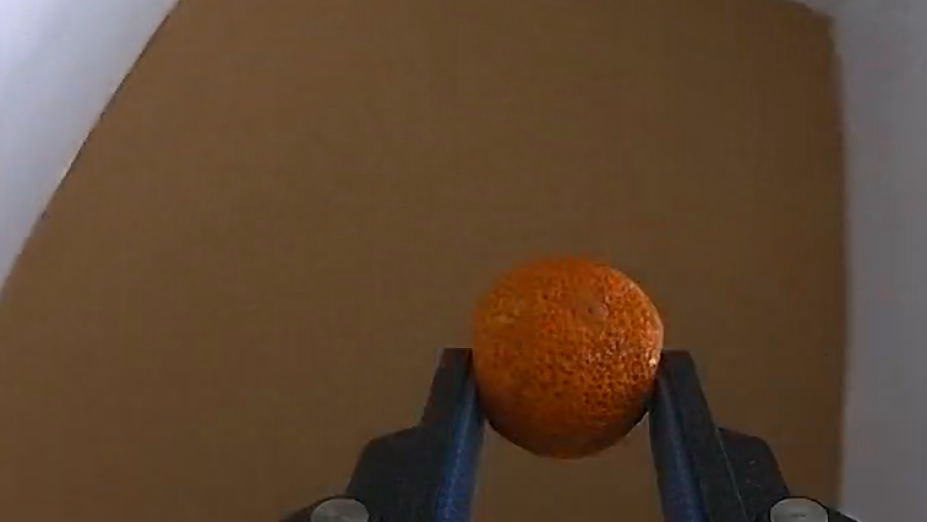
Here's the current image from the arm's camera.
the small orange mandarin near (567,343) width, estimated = 3.0 centimetres
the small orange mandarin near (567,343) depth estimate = 11.4 centimetres
